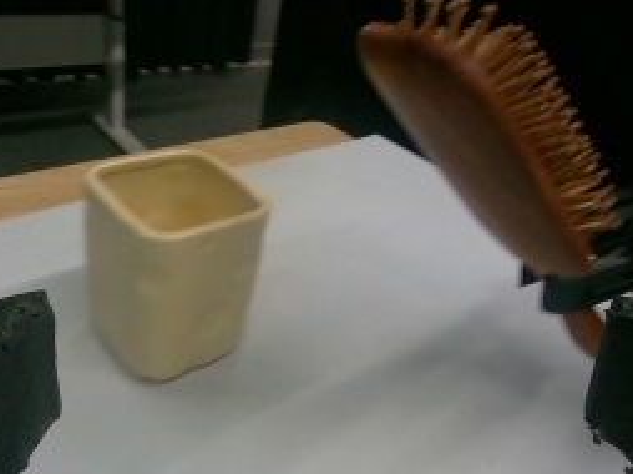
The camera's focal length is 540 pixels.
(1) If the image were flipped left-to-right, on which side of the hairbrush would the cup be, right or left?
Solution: right
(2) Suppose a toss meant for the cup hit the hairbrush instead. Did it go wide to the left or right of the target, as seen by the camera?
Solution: right
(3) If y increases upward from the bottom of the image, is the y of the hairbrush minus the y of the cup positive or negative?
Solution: positive
